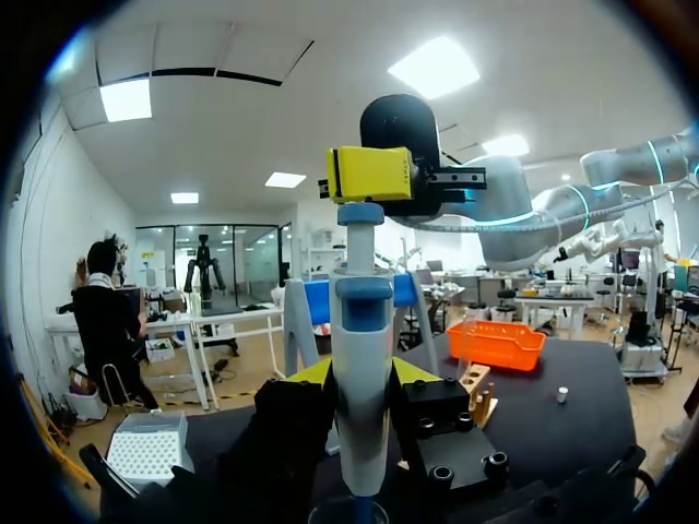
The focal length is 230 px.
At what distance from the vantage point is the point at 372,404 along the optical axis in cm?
9.0

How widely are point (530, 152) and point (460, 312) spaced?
3285mm

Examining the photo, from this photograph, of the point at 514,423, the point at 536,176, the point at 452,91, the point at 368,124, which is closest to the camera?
the point at 368,124

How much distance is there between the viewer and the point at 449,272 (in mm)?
5574

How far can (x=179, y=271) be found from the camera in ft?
14.008

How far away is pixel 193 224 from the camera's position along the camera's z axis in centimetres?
453.2

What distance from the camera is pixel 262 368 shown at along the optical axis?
7.378 feet

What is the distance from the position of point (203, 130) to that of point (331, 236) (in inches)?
142.86

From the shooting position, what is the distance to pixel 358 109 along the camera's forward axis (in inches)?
75.61

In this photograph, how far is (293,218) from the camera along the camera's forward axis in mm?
5127

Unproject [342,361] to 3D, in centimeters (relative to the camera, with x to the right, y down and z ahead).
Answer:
(-0.7, 3.6, 9.0)

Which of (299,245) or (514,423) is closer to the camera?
(514,423)

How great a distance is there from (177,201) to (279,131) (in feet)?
10.133

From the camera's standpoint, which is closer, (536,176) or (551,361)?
(551,361)

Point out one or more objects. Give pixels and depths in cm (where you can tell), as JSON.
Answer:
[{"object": "blue round plunger", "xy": [360, 213]}, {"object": "pipette", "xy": [363, 427], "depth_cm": 9.1}]

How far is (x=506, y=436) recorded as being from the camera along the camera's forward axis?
10.03 inches

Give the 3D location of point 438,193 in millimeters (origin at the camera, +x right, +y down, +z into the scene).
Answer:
(60, -62, 165)

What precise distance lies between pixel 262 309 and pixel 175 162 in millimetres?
2583
